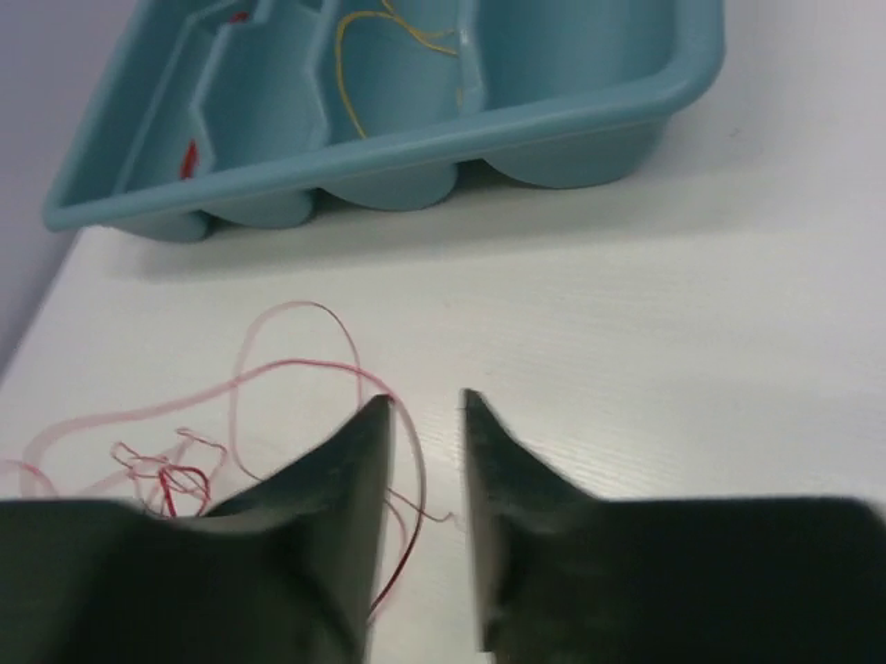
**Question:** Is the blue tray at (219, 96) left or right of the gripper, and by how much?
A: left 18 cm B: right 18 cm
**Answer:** A

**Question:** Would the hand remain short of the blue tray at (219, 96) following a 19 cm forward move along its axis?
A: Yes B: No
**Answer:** A

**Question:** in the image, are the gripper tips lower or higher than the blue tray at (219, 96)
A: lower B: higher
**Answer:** A

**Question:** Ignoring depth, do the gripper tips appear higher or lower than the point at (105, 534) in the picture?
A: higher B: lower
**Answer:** A

